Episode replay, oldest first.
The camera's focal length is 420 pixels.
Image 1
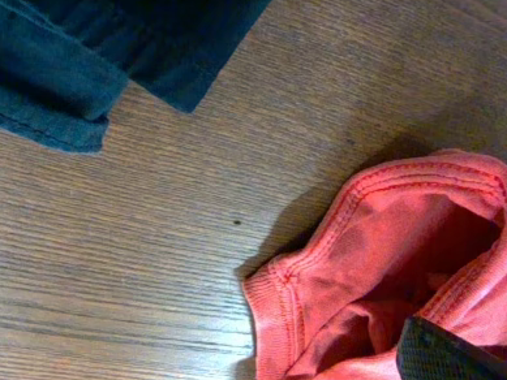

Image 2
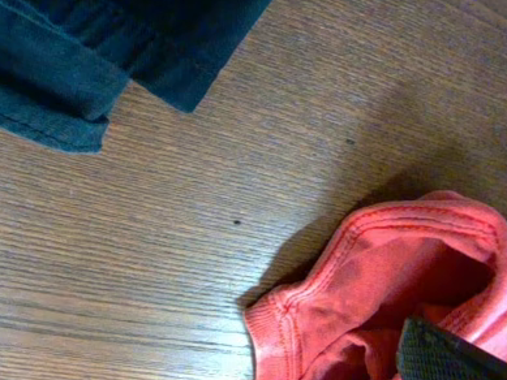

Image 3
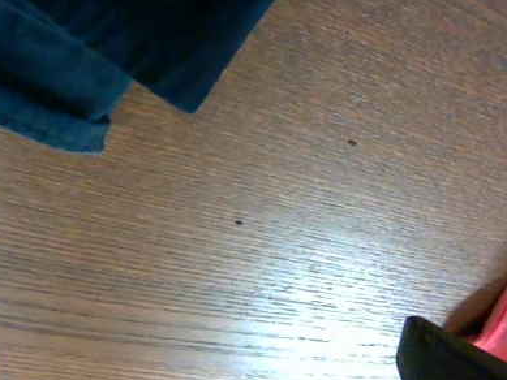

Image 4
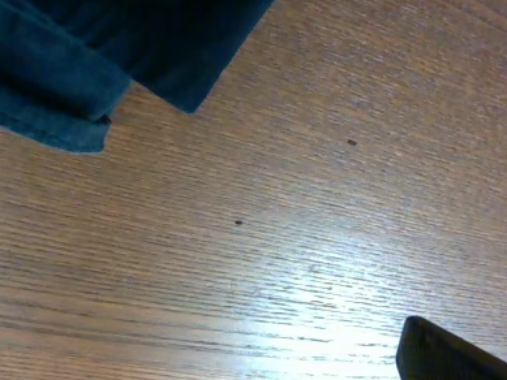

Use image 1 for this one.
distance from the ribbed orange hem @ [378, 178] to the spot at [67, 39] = 12 centimeters.
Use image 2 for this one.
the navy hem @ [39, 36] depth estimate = 9 centimeters.
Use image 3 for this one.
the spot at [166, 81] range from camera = 10 centimeters.
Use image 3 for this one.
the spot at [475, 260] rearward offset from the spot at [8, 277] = 6 centimeters.
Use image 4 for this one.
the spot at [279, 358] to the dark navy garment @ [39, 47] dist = 17 centimeters.
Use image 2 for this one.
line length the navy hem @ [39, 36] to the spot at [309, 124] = 10 centimeters.
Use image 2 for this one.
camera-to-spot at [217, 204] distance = 16 centimeters.
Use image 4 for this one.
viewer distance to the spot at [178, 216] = 16 centimeters.
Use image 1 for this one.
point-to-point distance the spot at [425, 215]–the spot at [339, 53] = 7 centimeters.
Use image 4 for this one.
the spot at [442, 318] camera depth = 22 centimeters.
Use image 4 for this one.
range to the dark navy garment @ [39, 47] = 10 centimeters.
